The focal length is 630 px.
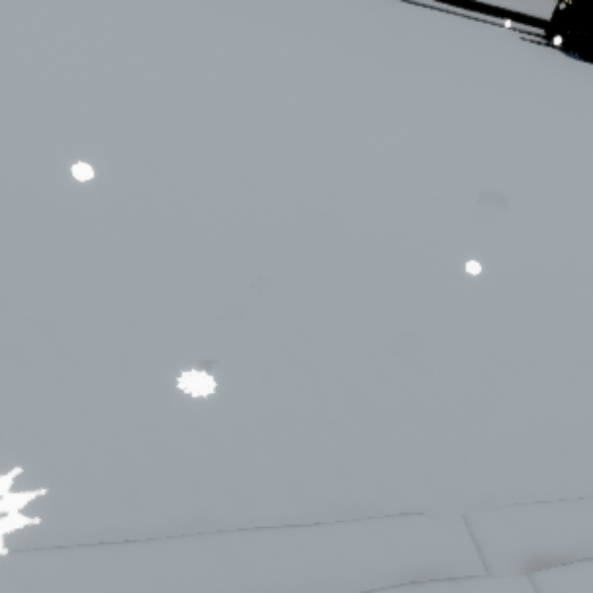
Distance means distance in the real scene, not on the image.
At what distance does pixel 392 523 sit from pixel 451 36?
9785 mm

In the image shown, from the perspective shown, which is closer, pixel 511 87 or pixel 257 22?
pixel 257 22

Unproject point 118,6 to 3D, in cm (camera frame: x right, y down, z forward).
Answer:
(-185, -306, 718)

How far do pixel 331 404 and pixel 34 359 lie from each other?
1350 mm

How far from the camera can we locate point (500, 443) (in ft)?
10.0

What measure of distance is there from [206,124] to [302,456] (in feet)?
11.1

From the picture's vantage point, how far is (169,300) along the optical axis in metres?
3.41

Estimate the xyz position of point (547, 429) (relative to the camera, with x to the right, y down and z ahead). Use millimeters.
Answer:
(1362, 726, 3225)

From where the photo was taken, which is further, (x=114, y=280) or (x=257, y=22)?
(x=257, y=22)

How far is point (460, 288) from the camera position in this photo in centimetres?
418

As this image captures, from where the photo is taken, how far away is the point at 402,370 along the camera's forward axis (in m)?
3.35

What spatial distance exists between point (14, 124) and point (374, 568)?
12.5ft

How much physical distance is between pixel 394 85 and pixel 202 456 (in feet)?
19.6

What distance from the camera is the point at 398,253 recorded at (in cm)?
435

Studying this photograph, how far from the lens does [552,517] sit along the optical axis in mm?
2637

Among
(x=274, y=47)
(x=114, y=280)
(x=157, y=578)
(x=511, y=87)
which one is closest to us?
(x=157, y=578)

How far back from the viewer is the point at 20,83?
5078 millimetres

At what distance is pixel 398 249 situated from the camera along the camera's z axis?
4.40 m

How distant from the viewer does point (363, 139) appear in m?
5.86

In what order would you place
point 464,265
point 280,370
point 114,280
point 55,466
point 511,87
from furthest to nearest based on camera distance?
point 511,87, point 464,265, point 114,280, point 280,370, point 55,466

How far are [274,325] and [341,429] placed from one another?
758 millimetres

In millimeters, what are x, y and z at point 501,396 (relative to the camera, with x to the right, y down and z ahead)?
(1149, 561, 3348)

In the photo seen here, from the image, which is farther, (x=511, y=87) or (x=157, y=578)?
(x=511, y=87)
